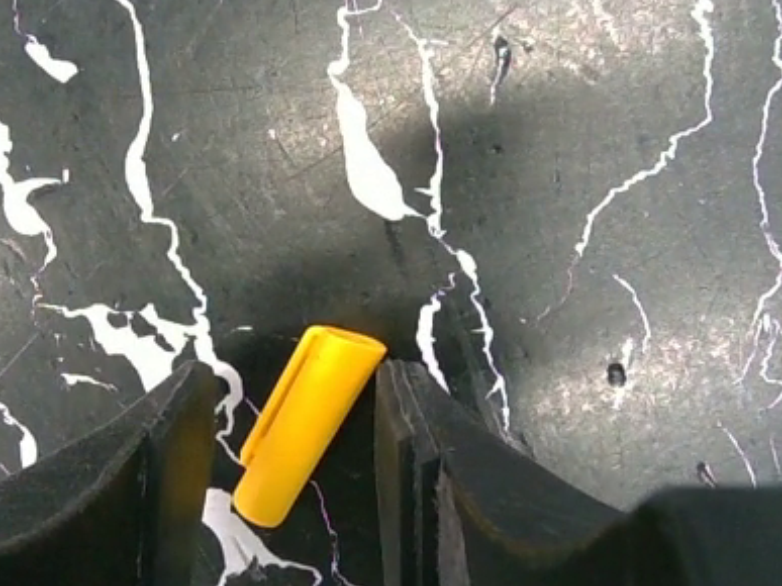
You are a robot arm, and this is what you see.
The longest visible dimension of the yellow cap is 0.042 m.
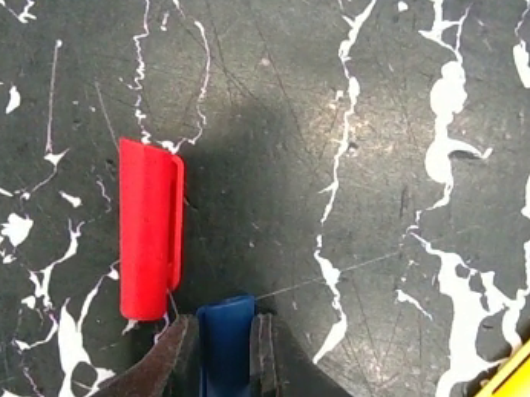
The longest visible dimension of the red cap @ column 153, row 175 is 0.040 m.
